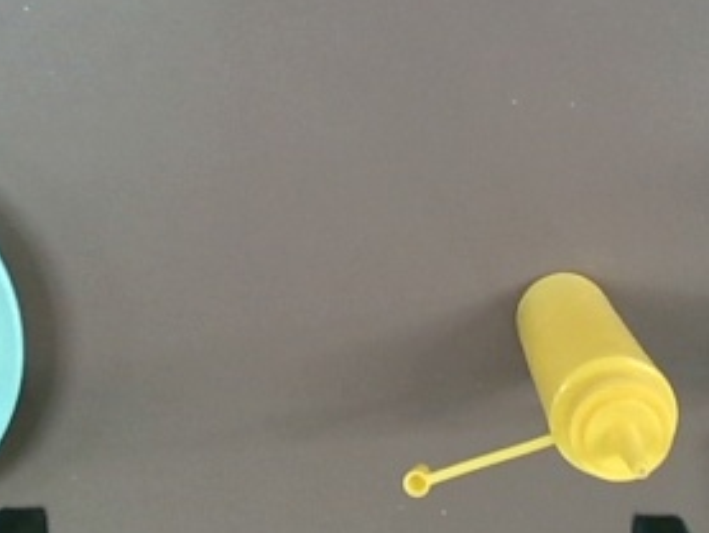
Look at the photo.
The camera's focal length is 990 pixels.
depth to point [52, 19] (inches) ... 19.3
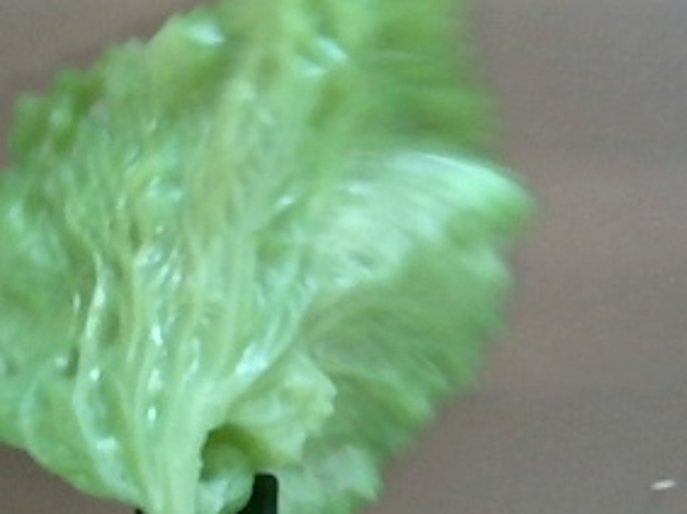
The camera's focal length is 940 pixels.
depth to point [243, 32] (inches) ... 6.0
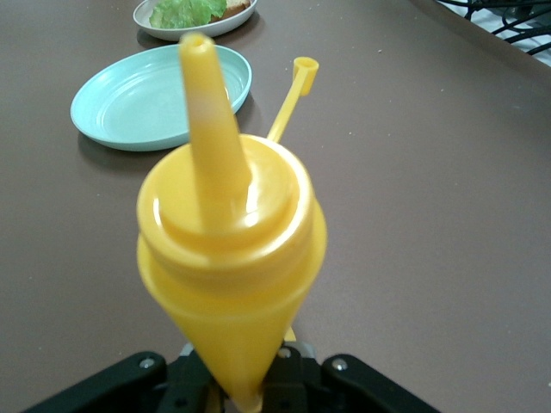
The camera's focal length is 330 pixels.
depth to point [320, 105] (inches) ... 14.4
